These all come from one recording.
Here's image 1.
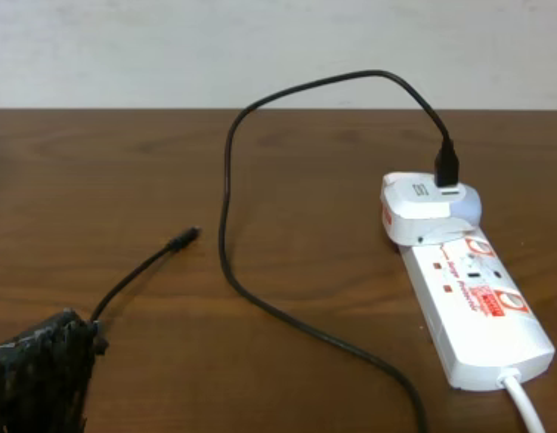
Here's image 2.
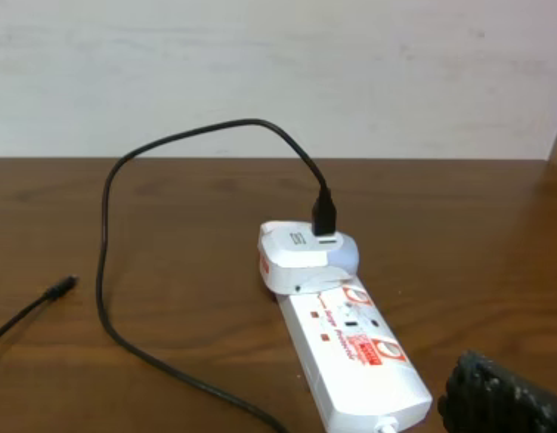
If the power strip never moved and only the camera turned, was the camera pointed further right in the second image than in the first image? yes
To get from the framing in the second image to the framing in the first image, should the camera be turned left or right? left
